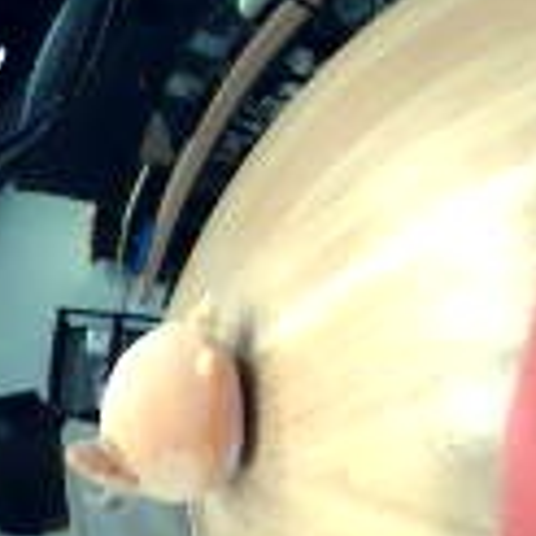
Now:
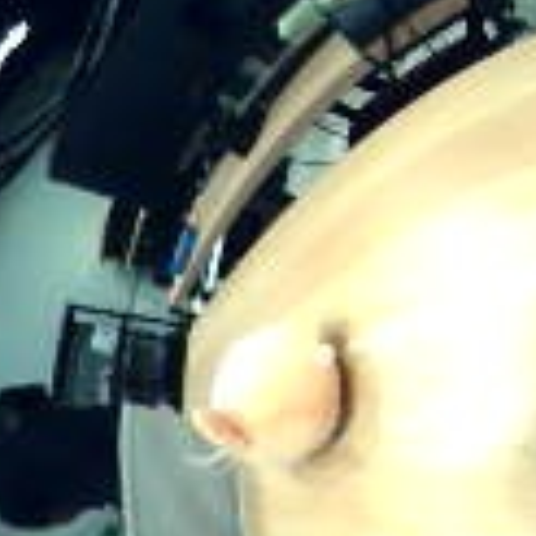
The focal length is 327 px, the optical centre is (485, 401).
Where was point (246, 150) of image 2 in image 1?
[191, 135]
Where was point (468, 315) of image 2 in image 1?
[374, 292]
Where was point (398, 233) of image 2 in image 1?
[309, 191]
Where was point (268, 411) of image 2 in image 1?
[148, 442]
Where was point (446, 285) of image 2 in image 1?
[351, 250]
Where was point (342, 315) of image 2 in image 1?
[253, 308]
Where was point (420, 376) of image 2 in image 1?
[320, 389]
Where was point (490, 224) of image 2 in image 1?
[410, 152]
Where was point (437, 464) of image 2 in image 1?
[344, 520]
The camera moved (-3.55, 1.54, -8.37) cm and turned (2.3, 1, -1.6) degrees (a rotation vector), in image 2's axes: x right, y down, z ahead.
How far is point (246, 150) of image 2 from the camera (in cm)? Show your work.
Match in image 1: (191, 135)
Lens distortion: too large to triangulate
Depth ≈ 37.6 cm
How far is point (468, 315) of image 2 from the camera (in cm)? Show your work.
Match in image 1: (374, 292)
Lens distortion: too large to triangulate
Depth ≈ 21.3 cm
